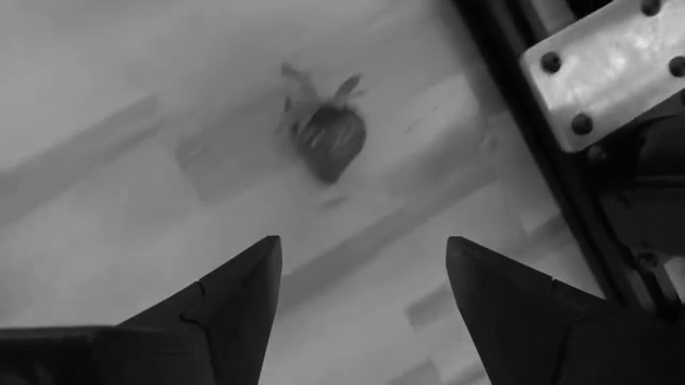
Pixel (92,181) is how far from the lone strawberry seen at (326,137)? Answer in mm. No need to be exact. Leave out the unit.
106
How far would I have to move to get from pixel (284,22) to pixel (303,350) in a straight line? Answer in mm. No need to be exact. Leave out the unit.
153
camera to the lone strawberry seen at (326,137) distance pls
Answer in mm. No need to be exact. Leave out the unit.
140
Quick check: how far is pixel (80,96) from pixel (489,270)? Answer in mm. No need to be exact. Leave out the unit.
175
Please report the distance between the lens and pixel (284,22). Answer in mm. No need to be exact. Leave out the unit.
161
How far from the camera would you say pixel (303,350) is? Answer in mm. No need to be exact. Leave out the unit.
164
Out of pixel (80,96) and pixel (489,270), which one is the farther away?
pixel (80,96)
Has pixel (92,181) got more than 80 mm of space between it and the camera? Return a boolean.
True
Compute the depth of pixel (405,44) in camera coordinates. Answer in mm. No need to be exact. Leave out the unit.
167
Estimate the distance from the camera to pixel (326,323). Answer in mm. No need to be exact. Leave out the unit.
165
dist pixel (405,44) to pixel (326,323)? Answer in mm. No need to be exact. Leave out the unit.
138
